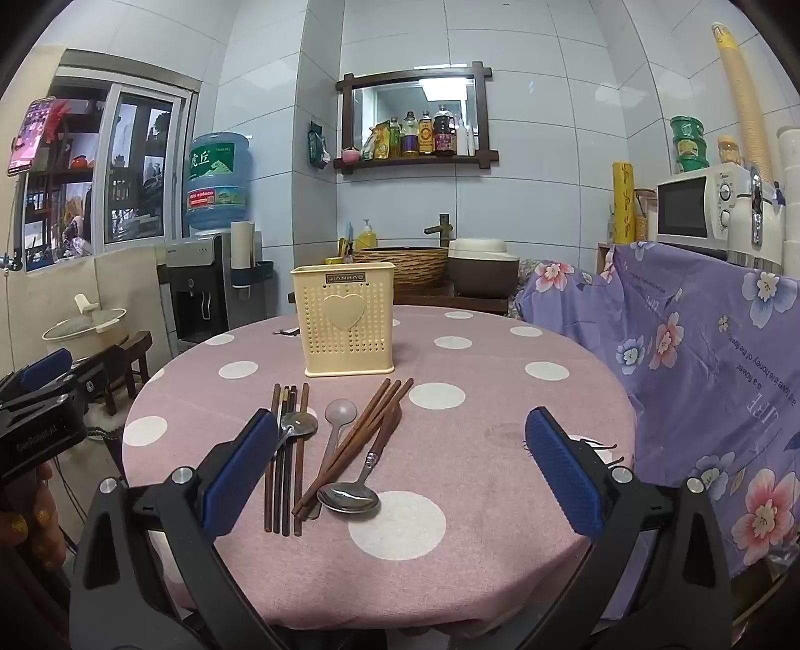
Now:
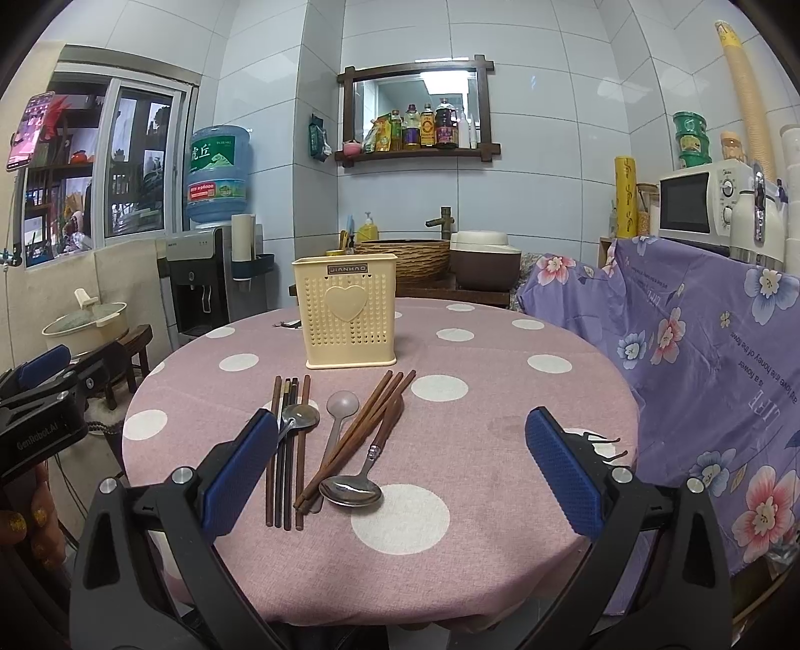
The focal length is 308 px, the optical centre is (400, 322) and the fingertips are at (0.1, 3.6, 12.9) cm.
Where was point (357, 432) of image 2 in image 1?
[355, 439]
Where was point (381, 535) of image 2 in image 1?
[378, 542]
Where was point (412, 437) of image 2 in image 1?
[409, 445]
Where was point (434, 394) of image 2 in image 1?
[431, 402]
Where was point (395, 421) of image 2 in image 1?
[393, 429]
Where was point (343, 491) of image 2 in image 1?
[341, 498]
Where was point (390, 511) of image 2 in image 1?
[387, 517]
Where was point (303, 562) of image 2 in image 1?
[301, 568]
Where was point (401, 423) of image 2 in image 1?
[399, 431]
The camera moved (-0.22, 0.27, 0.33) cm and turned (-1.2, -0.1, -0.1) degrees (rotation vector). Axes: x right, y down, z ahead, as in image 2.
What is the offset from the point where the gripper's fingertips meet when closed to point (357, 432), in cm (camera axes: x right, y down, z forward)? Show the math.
Same point in image 1: (355, 439)
Lens distortion: small
Without the rotation = (355, 439) rotated by (1.2, 0.1, 0.1) degrees = (356, 432)
Shift in x = 356 - 357 = -1 px, too small to triangulate
Estimated depth: about 28.5 cm
Right of the camera: about -4.2 cm
Down from the camera: about 10.7 cm
Offset = (right, down, depth) - fingertips = (-4.2, 10.7, 28.5) - (0.1, 3.6, 12.9) = (-4.3, 7.1, 15.6) cm
Between the fingers? no
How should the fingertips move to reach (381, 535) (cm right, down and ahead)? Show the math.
Same point in image 1: (378, 542)
Lens distortion: too large to triangulate
Estimated depth: about 17.5 cm
Right of the camera: about -1.3 cm
Down from the camera: about 14.7 cm
Offset = (right, down, depth) - fingertips = (-1.3, 14.7, 17.5) - (0.1, 3.6, 12.9) = (-1.4, 11.1, 4.6) cm
Between the fingers? no
